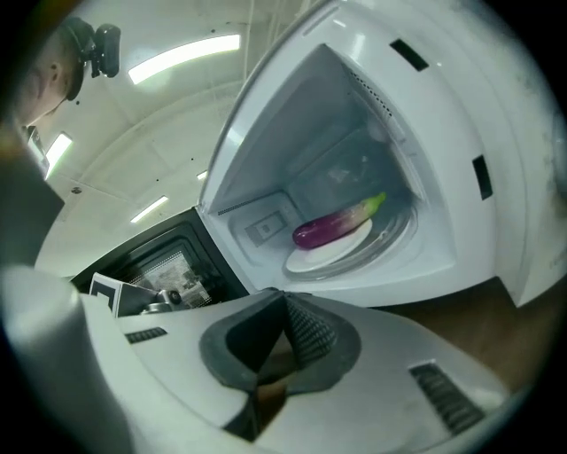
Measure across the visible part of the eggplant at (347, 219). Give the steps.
Actual size ≈ 14.0 cm
Edge pixels: (294, 241), (378, 208)
Apparent size = √((378 - 294)² + (241 - 208)²) = 90 px
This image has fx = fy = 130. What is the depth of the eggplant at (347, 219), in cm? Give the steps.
Distance = focal length · actual size / apparent size = 130 · 14.0 / 90 = 20.2 cm
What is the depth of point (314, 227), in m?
0.205
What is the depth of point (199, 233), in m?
0.222
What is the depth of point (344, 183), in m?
0.312
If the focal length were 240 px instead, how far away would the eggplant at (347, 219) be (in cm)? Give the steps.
Distance = focal length · actual size / apparent size = 240 · 14.0 / 90 = 37.3 cm
